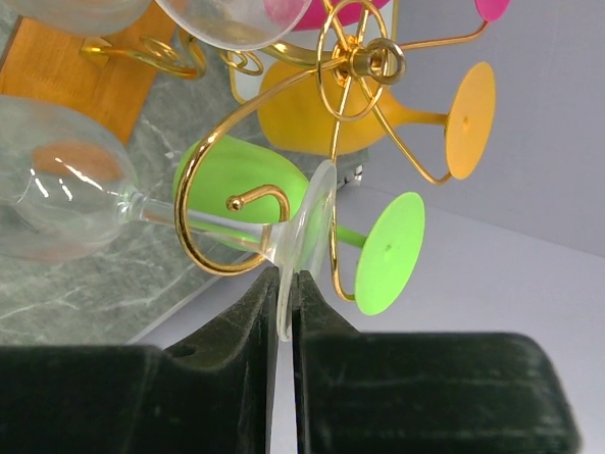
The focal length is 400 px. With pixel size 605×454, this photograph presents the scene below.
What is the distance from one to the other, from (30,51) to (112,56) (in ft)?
0.227

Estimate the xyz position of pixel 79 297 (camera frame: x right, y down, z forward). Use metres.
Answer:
(-0.256, 0.081, 0.456)

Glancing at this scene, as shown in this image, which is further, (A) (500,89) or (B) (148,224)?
(A) (500,89)

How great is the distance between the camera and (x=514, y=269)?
1.864 feet

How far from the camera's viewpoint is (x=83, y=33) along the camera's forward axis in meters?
0.181

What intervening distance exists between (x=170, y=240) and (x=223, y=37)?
43.9cm

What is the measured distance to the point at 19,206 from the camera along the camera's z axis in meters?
0.154

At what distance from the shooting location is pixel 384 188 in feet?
2.595

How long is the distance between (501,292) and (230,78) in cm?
45.9

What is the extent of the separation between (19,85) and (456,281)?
1.819ft

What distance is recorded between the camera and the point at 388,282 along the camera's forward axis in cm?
24.3

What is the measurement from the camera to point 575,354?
17.76 inches

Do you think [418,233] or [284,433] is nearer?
[418,233]

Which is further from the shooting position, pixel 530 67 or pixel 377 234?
pixel 530 67

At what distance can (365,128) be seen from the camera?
11.97 inches

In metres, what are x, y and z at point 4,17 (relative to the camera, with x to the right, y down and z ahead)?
(-0.252, -0.177, 0.337)

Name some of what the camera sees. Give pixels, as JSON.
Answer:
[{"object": "wine glass", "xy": [41, 185]}]

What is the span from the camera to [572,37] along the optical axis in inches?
18.27
